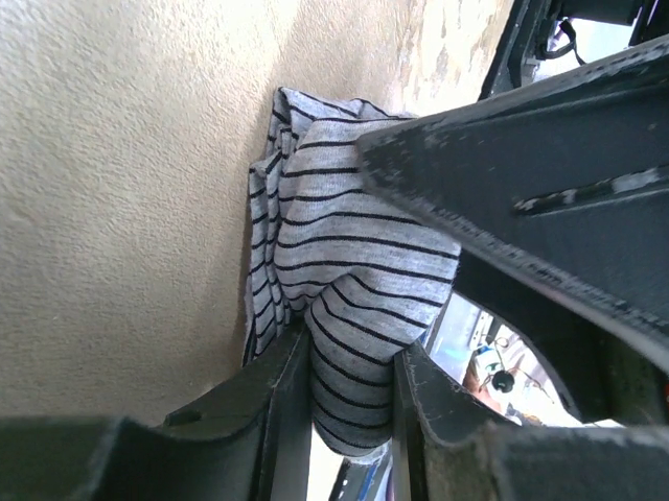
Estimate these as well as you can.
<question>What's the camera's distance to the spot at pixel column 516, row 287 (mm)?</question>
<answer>It's roughly 177 millimeters from the lens.</answer>
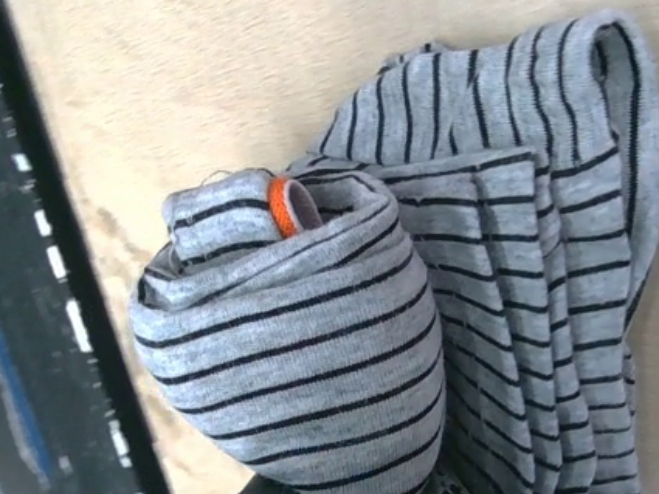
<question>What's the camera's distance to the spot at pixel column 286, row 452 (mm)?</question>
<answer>It's roughly 105 millimeters from the lens.</answer>
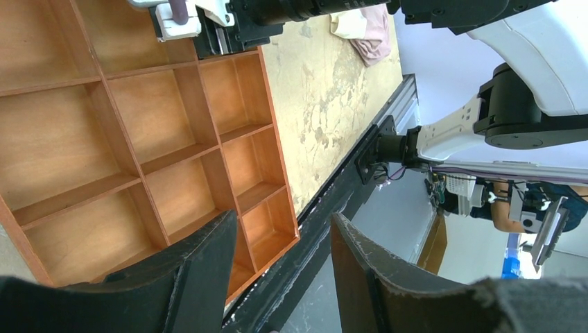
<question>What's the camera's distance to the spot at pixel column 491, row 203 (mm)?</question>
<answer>It's roughly 1429 millimeters from the lens.</answer>
